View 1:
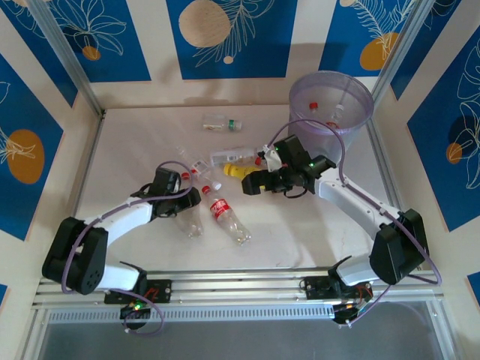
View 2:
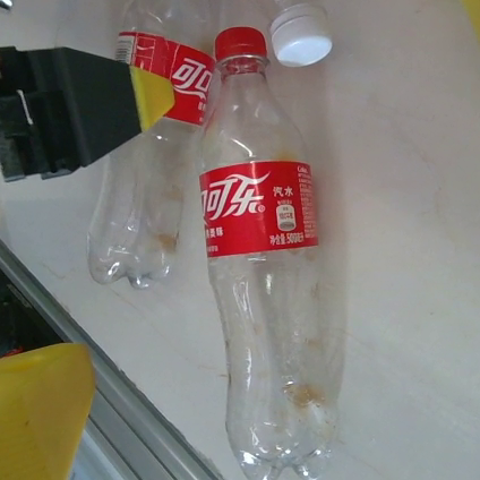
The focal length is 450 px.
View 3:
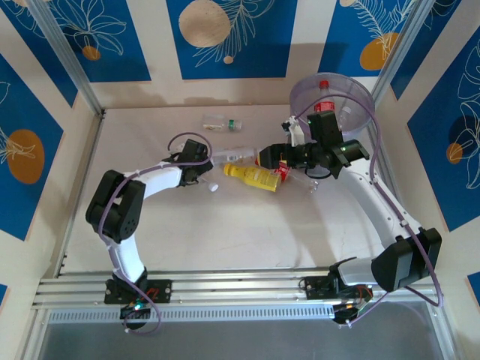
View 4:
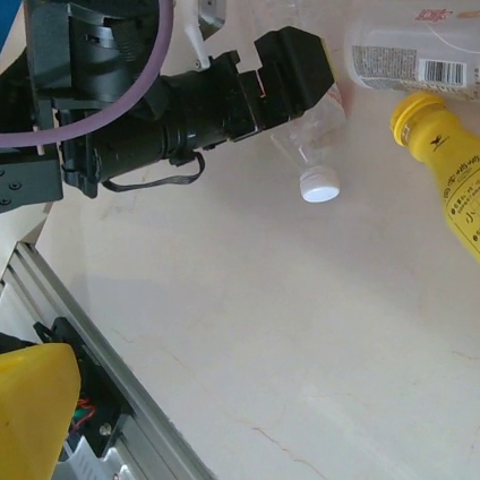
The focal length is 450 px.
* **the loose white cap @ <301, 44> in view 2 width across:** 3.0 centimeters
